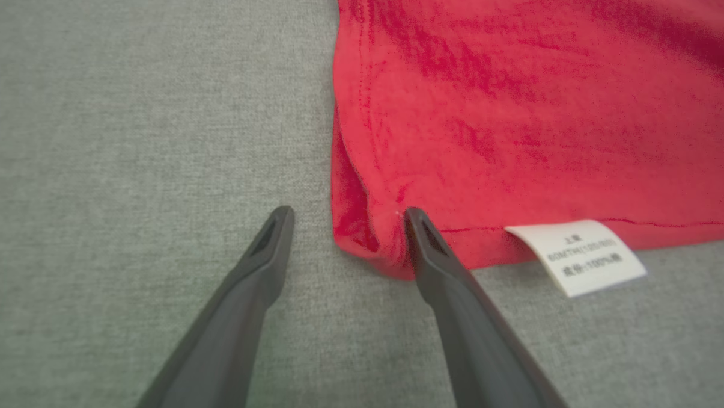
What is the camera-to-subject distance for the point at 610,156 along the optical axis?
12.6 cm

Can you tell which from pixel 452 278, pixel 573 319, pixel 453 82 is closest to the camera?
pixel 452 278

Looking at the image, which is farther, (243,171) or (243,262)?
(243,171)

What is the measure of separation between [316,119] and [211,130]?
42 mm

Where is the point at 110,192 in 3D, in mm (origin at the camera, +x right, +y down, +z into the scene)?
(-90, -4, 101)

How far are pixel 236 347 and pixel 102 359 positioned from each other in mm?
55

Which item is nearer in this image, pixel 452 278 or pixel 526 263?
pixel 452 278

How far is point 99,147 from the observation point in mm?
108

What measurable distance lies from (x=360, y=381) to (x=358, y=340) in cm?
1.1

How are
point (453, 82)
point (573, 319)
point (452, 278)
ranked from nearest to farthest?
1. point (452, 278)
2. point (573, 319)
3. point (453, 82)

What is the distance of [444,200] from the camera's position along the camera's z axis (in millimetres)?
114

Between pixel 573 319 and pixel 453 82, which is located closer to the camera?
pixel 573 319

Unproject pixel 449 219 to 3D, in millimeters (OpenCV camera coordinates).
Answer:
(33, 6, 111)

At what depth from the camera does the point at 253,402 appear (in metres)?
0.082

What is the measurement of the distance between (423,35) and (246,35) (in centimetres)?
8.9

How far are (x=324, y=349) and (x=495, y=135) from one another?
0.107m

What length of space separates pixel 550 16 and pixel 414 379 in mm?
173

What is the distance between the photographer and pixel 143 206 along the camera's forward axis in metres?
0.100

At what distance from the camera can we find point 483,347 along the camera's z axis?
2.38 inches

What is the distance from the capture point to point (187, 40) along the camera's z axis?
0.139 metres

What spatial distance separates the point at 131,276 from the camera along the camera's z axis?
0.091m

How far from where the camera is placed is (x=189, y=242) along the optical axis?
0.318 feet

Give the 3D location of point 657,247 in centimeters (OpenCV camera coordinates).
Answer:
(12.0, 1.8, 11.6)
